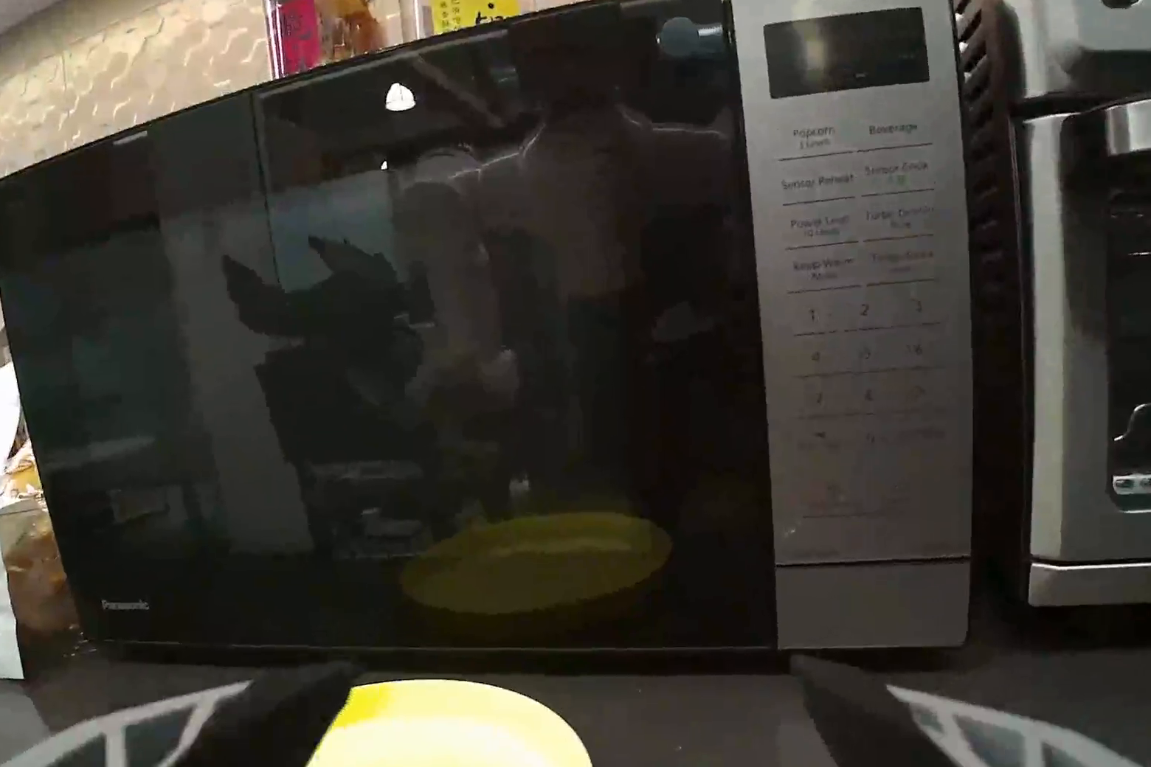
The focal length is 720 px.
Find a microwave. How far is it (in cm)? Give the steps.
Position in the image: (544, 331)
Edges: (462, 31), (515, 648)
Size in the image = √((515 − 462)² + (648 − 31)²) = 619 px
Real size ≈ 28.4 cm
Distance from the camera = focal length × real size ÷ size in the image = 720 × 28.4 ÷ 619 = 33.0 cm
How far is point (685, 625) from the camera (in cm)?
33.6
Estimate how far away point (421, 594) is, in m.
0.367
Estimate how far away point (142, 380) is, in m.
0.369
